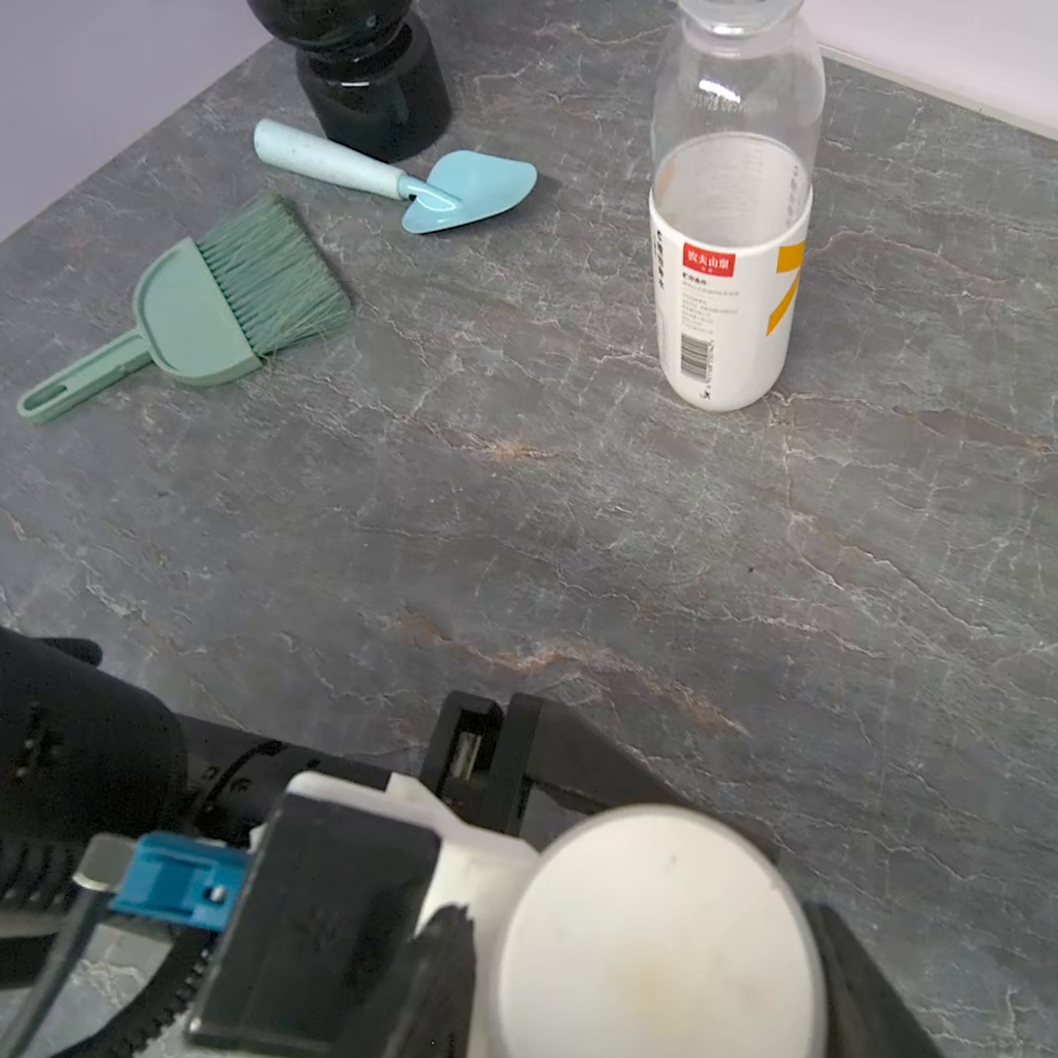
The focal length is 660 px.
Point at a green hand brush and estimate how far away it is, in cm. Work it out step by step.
Position in the image: (239, 292)
Endpoints: (25, 418), (318, 252)
Apparent size = sqrt((318 - 25)**2 + (418 - 252)**2) = 337 px
Actual size ~ 19.1 cm
Distance from the camera = focal length * actual size / apparent size = 660 * 19.1 / 337 = 37.4 cm
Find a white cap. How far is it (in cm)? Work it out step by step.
Position in the image: (657, 984)
Endpoints: (492, 992), (823, 992)
Apparent size = 823 - 492 = 331 px
Actual size ~ 3.9 cm
Distance from the camera = focal length * actual size / apparent size = 660 * 3.9 / 331 = 7.8 cm
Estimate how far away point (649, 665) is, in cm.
30.2
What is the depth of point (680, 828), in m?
0.085
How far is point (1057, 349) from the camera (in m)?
0.353
